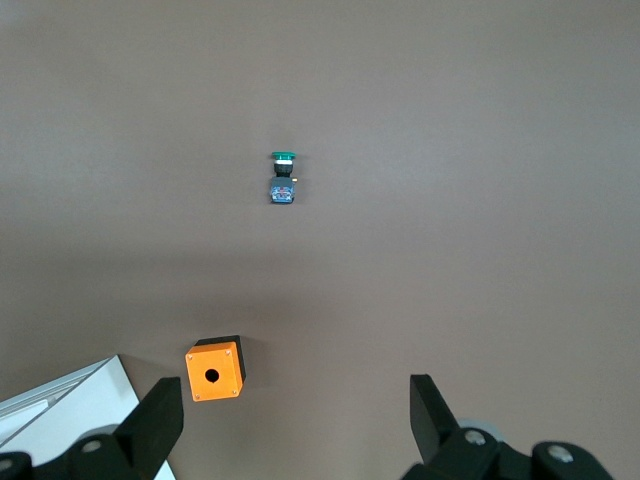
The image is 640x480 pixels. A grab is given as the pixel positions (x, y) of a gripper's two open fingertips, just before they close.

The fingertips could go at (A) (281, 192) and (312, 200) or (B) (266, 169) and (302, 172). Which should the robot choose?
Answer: B

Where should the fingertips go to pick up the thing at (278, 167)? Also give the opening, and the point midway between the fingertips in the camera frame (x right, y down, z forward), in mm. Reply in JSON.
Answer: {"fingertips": [[267, 175], [302, 179]], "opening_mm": 56, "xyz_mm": [-59, -101, 615]}

